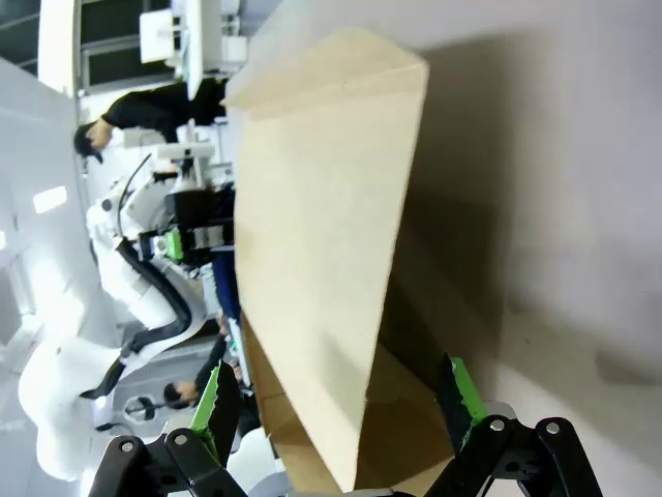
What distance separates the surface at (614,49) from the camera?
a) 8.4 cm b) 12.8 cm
a
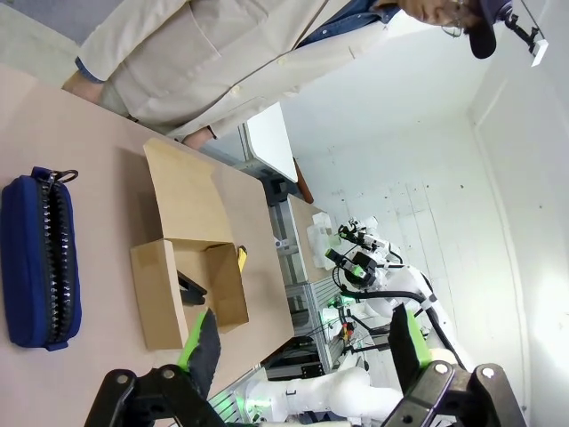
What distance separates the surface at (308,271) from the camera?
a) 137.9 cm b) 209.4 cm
b
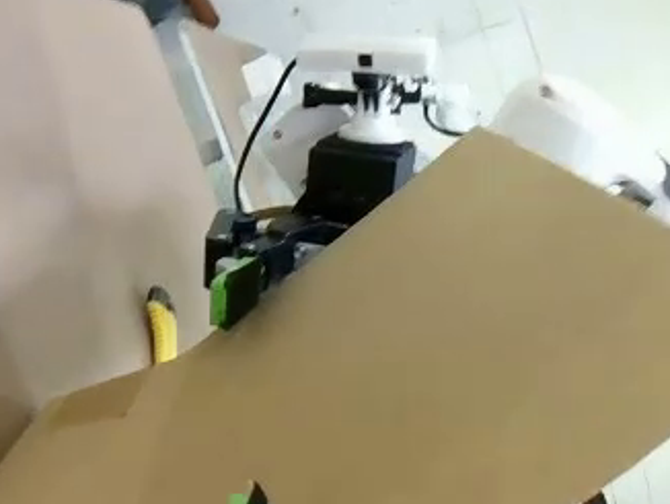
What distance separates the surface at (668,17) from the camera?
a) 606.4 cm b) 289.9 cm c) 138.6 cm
b
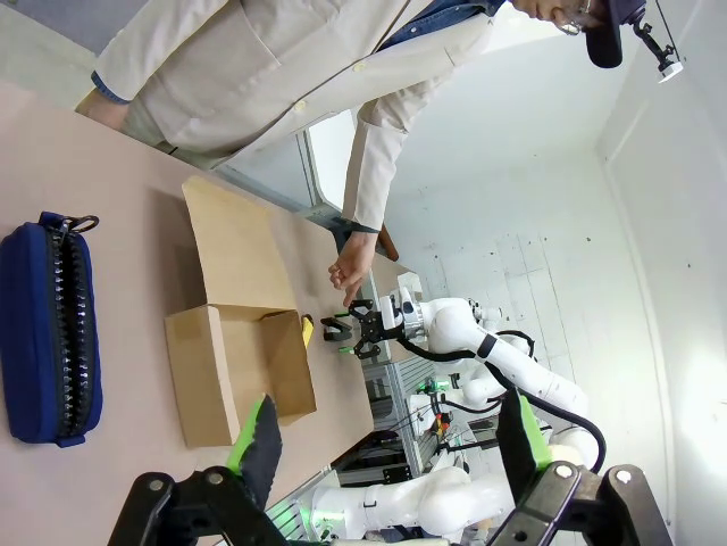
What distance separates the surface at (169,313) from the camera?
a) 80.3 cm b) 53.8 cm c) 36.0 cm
b
